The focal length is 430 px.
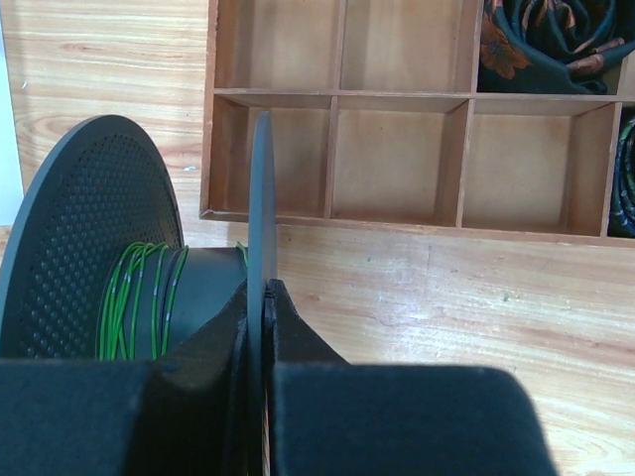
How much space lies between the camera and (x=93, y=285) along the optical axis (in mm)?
144

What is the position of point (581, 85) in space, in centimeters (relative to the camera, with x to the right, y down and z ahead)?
(15.4, -8.9, 26.2)

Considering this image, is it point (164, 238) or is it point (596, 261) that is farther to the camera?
point (596, 261)

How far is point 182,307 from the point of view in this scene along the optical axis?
0.513 feet

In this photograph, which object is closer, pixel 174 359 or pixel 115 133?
pixel 174 359

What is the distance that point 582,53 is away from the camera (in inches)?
10.13

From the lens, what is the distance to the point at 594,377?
0.329 m

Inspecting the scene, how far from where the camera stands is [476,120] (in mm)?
315

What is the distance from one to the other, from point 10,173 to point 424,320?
365 mm

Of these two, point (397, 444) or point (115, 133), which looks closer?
point (397, 444)

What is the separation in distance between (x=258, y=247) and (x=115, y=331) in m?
0.074

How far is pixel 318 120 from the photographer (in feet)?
1.061

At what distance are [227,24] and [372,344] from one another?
0.862 feet

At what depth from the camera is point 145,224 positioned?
7.22 inches

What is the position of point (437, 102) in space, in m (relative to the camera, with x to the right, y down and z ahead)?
(0.078, -0.089, 0.286)

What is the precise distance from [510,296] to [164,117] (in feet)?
0.990

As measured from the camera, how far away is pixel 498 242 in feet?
1.068
